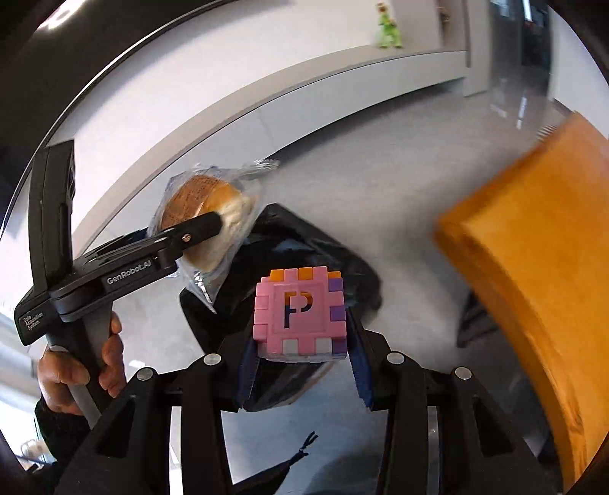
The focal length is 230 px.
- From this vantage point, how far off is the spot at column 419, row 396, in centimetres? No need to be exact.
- 5 cm.
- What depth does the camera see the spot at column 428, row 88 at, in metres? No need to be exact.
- 1.05 m.
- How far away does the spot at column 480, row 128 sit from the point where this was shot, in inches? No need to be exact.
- 31 in.
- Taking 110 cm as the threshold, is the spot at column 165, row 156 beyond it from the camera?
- No.
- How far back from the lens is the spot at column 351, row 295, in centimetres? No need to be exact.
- 39 cm.
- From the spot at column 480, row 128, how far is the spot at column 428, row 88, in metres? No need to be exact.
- 0.51 m.
